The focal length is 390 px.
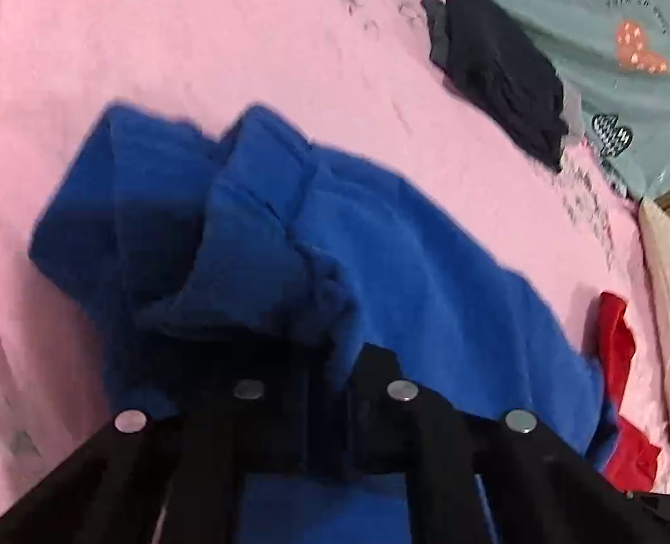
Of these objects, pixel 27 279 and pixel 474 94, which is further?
pixel 474 94

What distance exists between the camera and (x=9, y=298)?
0.101 metres

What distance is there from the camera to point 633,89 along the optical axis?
0.565 metres

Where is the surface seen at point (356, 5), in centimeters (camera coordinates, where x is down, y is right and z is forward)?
(-27.1, 2.5, 32.6)

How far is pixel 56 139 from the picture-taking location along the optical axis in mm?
129

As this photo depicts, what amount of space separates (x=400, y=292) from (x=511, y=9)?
621 mm

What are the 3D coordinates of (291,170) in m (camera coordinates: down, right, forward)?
(-0.039, -0.017, 0.143)

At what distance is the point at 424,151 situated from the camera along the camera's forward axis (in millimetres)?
292

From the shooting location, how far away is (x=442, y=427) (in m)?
0.071

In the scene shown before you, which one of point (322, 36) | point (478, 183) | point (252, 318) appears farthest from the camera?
point (478, 183)

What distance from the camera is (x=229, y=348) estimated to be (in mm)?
109

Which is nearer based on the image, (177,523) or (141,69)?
(177,523)

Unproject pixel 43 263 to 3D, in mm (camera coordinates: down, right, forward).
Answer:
(1, -104, 109)

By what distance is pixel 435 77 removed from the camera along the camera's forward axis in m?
0.358

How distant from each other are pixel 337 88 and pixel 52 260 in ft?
0.727

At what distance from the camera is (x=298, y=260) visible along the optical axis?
0.108 meters

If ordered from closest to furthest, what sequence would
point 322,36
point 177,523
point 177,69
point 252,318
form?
point 177,523, point 252,318, point 177,69, point 322,36

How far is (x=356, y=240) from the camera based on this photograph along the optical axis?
14.6cm

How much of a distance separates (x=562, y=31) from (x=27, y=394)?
2.626ft

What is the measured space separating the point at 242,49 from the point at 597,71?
2.384 feet

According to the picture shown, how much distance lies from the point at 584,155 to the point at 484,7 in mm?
435

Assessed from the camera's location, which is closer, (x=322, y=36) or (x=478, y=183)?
(x=322, y=36)
